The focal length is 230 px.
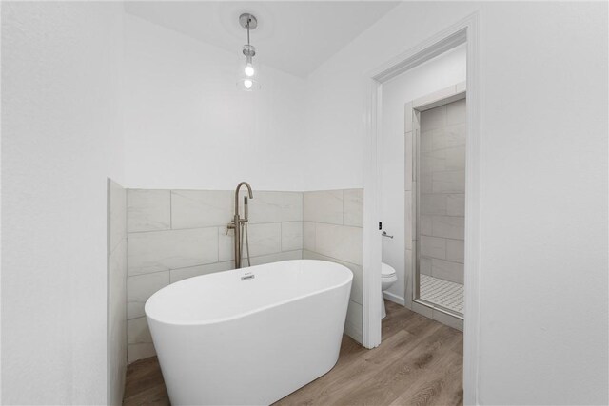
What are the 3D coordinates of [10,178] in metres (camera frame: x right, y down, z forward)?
(-0.40, -0.03, 0.32)

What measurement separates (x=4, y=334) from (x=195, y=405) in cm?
122

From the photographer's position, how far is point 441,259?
10.3 feet

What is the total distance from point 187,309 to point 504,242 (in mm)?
1868

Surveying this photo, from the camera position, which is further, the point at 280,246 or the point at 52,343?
the point at 280,246

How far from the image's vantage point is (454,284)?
297cm

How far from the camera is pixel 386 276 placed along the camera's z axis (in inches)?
88.0

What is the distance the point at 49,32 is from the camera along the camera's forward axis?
1.49ft

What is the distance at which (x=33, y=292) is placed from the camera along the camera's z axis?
1.21 feet

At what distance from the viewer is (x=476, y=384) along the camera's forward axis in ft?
4.02

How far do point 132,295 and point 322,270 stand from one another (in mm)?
1433

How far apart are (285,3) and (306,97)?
3.22 ft

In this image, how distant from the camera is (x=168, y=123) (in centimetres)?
182

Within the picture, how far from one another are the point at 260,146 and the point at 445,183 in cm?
246

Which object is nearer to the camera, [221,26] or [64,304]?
[64,304]

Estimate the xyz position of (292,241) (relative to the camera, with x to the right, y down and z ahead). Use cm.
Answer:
(-12, 40, 246)

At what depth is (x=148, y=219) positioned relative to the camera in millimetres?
1741

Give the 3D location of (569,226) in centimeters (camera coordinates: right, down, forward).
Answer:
(108, 10, 96)

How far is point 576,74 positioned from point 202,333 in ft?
6.25

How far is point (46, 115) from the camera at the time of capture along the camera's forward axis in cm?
42

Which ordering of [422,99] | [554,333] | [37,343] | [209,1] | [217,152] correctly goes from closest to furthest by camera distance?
[37,343]
[554,333]
[209,1]
[217,152]
[422,99]

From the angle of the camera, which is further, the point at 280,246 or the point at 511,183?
the point at 280,246

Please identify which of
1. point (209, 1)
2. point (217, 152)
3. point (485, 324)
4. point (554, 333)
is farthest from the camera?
point (217, 152)
